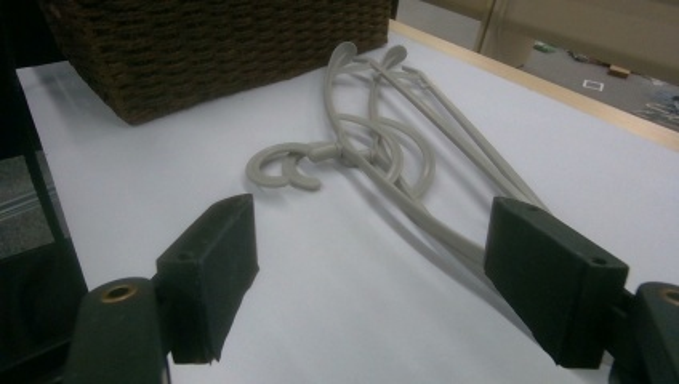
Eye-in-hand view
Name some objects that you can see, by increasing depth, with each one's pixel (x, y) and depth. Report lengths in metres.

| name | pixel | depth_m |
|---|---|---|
| gray plastic hanger | [276, 165] | 0.317 |
| brown wicker basket | [146, 60] | 0.326 |

